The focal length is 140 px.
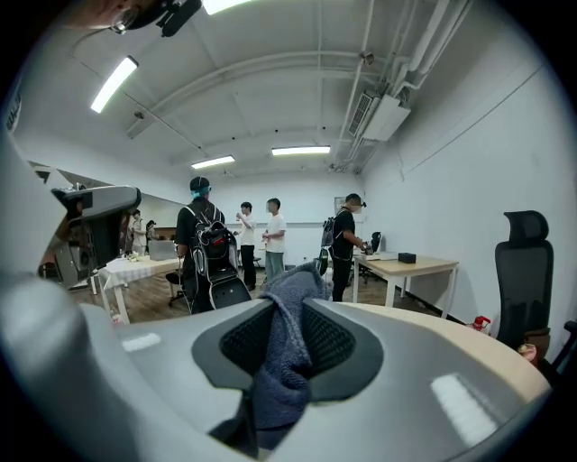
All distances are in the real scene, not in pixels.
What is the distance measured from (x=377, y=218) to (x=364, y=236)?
3.107ft

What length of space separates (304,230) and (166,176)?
15.163 feet

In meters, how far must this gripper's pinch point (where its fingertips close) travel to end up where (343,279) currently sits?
1.752

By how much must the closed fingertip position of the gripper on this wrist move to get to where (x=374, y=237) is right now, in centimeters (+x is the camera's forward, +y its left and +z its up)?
(270.0, -199.5, -12.0)

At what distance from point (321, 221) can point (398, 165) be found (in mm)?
2591

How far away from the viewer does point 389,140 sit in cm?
219.5

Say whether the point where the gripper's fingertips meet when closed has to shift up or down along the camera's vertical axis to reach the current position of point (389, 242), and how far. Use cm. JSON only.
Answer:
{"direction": "down", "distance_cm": 21.8}

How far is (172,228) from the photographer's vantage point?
4270 mm

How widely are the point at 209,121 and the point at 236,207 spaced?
274.7cm

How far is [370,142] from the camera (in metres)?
2.608

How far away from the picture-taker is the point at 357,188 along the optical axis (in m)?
4.014

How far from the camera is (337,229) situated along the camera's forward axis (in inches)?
64.62

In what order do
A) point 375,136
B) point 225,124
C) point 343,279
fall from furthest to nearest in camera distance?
point 225,124 → point 375,136 → point 343,279

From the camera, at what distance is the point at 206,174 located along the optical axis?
427.7cm

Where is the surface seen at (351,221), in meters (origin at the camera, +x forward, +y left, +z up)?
(1.593, -0.785, 0.108)

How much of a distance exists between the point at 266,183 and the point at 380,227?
362.0cm

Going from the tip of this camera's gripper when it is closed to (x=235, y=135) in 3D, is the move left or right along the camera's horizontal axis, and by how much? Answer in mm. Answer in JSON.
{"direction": "left", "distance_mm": 1229}

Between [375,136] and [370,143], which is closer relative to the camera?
[375,136]

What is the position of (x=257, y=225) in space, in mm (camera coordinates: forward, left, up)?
(4430, 1005, 168)

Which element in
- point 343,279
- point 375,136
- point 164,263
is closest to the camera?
point 164,263

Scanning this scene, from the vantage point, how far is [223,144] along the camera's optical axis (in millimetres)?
2982

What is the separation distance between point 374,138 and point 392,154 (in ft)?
1.904

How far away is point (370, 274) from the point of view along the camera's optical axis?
325.6 centimetres

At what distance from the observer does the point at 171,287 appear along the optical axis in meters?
1.738

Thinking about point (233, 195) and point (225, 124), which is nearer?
point (225, 124)

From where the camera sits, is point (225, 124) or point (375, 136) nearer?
point (375, 136)

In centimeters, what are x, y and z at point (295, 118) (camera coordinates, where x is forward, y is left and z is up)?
(235.1, -15.5, 231.0)
